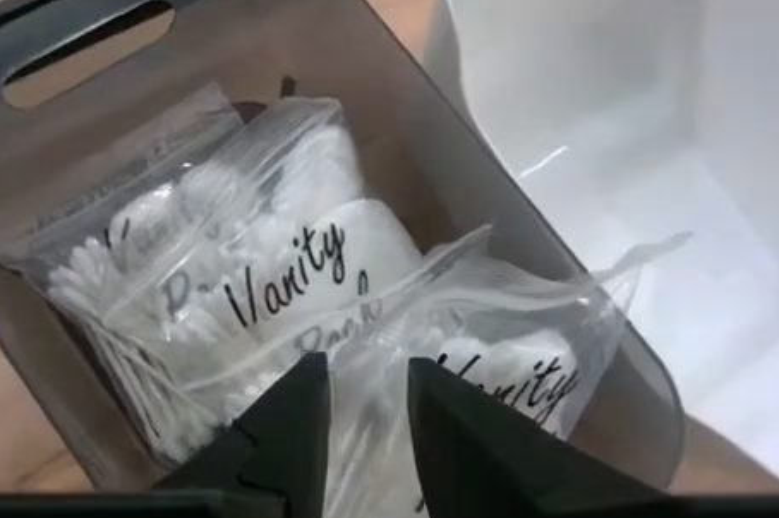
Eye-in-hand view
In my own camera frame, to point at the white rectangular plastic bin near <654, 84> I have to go up.
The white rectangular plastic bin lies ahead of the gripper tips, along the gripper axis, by 18 centimetres.
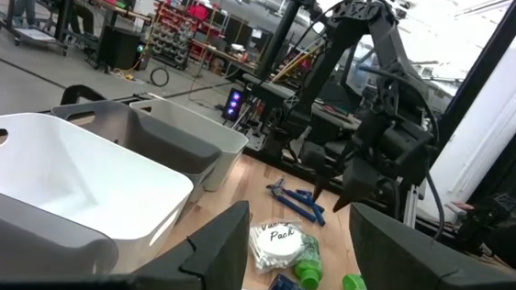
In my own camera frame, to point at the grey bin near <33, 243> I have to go down.
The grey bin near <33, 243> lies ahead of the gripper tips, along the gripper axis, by 8 centimetres.
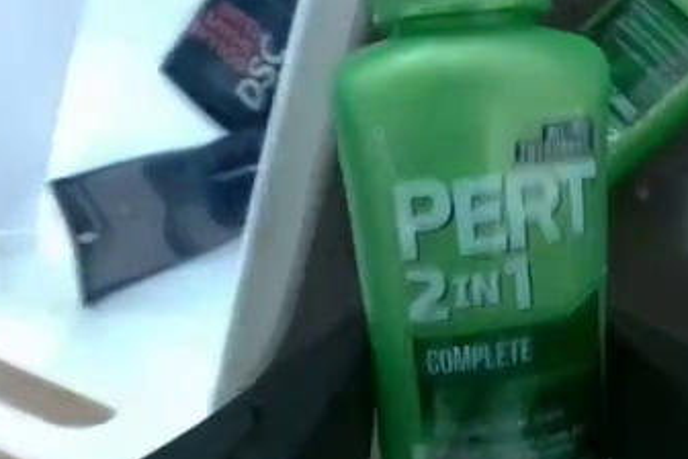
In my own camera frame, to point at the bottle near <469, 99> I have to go up.
